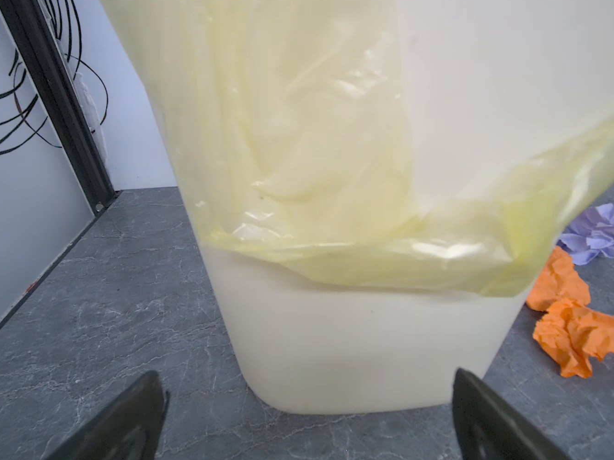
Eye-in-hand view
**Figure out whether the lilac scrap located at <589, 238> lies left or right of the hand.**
Right.

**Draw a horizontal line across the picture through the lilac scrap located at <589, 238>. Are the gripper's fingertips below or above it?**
Below.

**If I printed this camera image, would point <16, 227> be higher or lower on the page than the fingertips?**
Higher.

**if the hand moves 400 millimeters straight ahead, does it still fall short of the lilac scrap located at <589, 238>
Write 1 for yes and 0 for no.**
0

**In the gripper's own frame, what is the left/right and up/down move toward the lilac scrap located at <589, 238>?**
Right 272 millimeters, down 69 millimeters.

